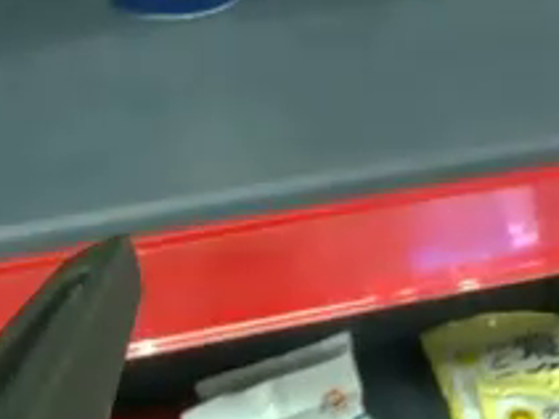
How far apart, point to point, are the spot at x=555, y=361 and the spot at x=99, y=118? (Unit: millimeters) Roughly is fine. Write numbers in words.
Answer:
five hundred six millimetres
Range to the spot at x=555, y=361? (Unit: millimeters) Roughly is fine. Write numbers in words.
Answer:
seven hundred twenty-one millimetres
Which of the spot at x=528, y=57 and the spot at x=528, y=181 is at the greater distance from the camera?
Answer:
the spot at x=528, y=57
